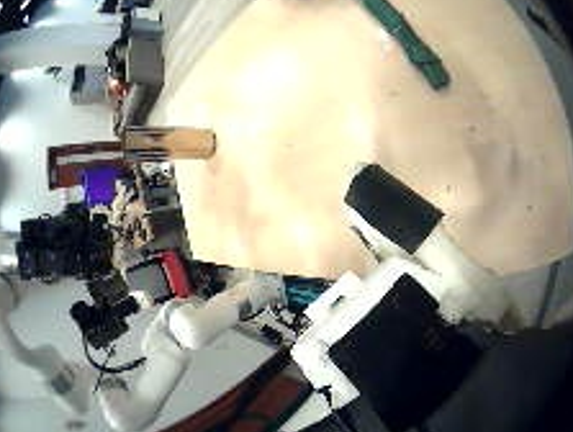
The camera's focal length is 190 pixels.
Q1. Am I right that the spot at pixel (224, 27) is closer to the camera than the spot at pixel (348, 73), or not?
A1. no

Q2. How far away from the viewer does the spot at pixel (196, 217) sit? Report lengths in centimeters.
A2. approximately 73.6 cm

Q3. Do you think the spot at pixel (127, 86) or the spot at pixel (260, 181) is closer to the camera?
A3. the spot at pixel (260, 181)

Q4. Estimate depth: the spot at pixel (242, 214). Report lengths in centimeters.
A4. approximately 56.4 cm

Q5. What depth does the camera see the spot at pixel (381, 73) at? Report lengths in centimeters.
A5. approximately 27.9 cm

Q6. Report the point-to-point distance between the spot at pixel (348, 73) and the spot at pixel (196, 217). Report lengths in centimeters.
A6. approximately 70.4 cm

